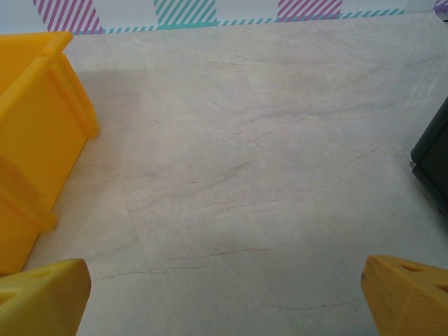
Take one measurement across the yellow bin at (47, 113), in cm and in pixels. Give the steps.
Physical size ≈ 14.2 cm
Opposite edges: (49, 33), (49, 229)
Apparent size = 229 - 33 = 196 px
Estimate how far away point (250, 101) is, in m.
0.258
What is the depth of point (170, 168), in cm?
21.3
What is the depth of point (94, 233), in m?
0.182
